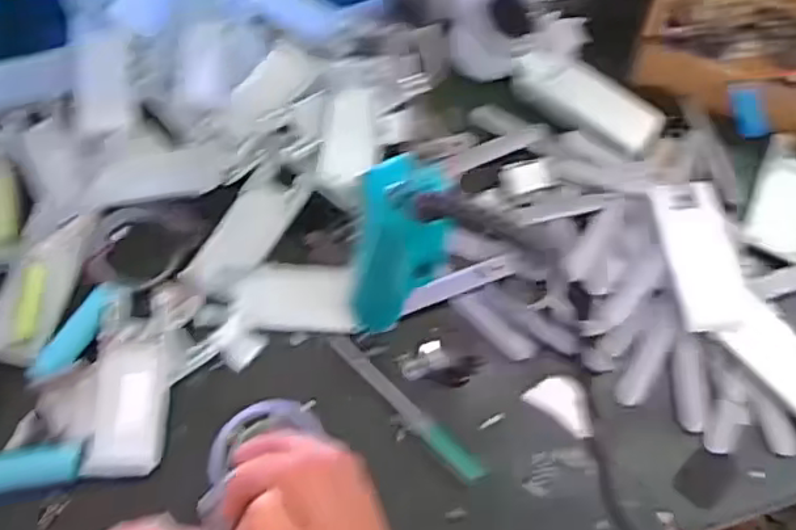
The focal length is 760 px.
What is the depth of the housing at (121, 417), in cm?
45.5
